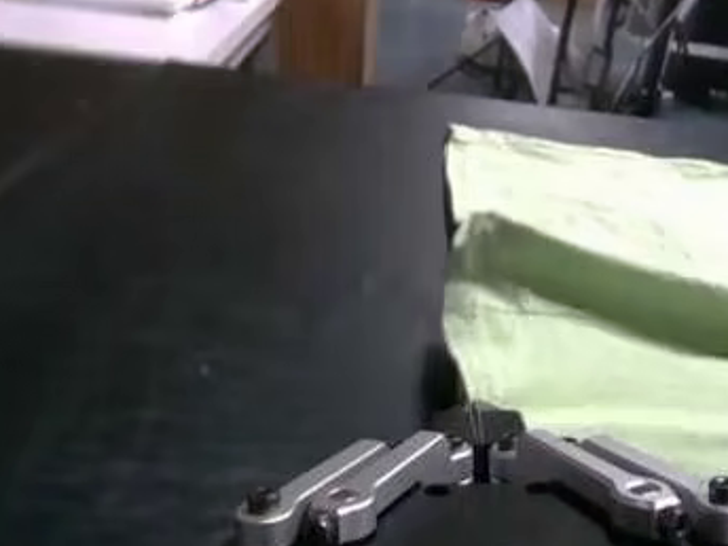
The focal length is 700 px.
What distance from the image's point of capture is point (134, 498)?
0.684 ft

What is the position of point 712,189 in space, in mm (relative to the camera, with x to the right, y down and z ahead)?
(230, -55, 435)

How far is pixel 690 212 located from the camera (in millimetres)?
395

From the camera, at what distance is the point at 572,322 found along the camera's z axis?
0.29 meters

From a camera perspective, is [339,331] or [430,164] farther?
[430,164]

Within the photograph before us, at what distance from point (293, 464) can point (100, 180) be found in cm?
22.7

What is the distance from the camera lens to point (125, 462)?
220 mm

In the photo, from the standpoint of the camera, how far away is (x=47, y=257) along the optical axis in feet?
1.04

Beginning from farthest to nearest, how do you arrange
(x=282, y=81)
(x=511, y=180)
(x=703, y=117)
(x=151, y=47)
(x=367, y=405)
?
1. (x=703, y=117)
2. (x=151, y=47)
3. (x=282, y=81)
4. (x=511, y=180)
5. (x=367, y=405)

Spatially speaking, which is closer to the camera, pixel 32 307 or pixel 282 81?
pixel 32 307

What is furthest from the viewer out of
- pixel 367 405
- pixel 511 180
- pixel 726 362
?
pixel 511 180

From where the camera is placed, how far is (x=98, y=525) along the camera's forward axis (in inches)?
7.86

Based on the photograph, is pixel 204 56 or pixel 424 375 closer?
pixel 424 375

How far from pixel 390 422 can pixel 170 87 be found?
1.198 feet

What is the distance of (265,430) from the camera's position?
0.770 ft

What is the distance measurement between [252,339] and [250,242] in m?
0.08

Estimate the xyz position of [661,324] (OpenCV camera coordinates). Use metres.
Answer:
(0.130, 0.023, 0.291)

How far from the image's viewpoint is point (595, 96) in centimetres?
223.2

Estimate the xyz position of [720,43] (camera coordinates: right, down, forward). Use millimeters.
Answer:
(1946, -1254, 3556)

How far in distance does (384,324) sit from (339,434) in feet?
0.22

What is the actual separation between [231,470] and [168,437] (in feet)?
0.08

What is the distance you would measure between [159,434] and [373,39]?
857 millimetres

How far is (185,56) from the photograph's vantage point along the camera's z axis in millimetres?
636
